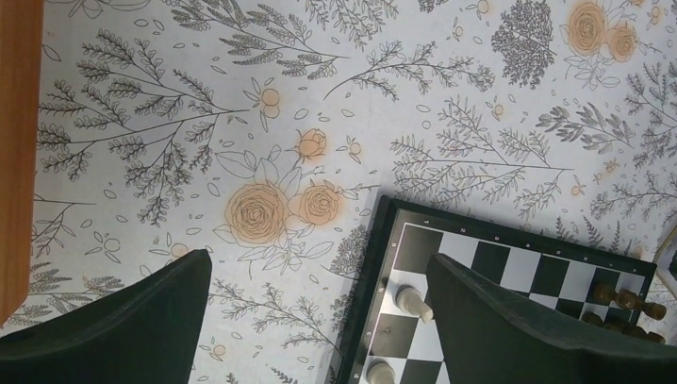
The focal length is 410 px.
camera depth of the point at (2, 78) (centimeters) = 16.1
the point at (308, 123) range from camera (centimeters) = 25.5
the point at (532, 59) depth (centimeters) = 30.8
